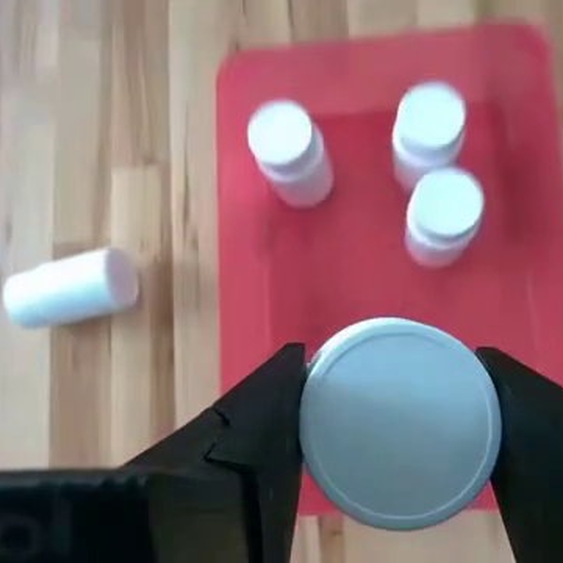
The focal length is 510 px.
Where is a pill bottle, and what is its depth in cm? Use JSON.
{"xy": [399, 438], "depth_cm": 8.5}
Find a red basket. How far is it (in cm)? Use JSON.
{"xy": [545, 297], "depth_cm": 30.7}
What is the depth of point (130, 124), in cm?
36.3
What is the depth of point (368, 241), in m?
0.331
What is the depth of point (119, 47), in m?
0.373
